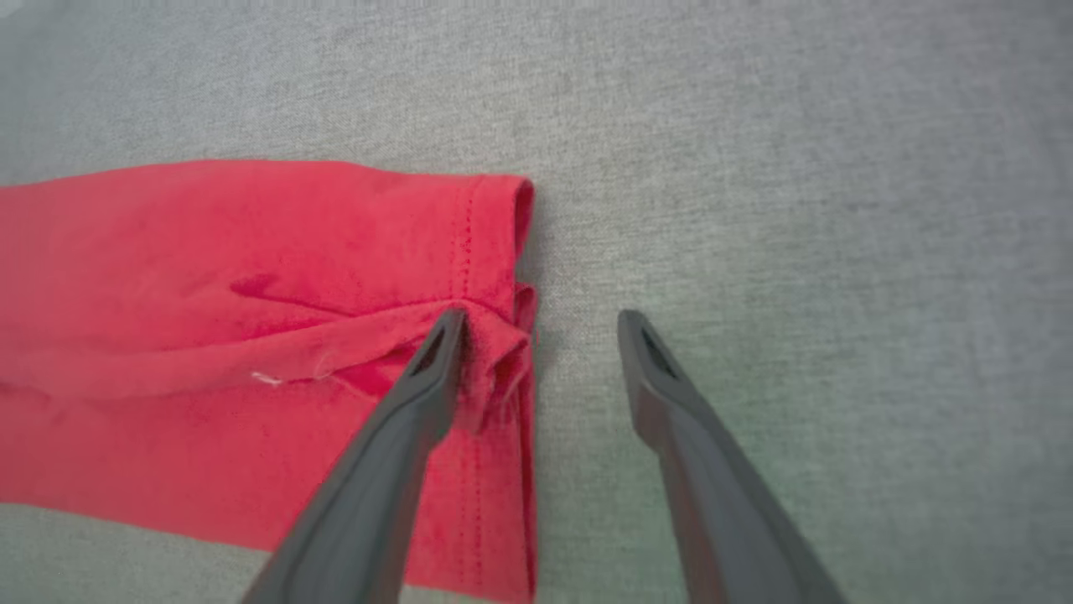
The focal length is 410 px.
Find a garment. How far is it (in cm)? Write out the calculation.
Pixel: (232, 288)
Edge pixels: (267, 162), (267, 549)
Span in the image = 549 - 162 = 387 px
Physical span ~ 13.4 cm
Distance from the camera = focal length * physical span / span in the image = 410 * 13.4 / 387 = 14.2 cm
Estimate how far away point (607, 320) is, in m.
0.114
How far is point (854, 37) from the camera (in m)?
0.113
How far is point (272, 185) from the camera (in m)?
0.141
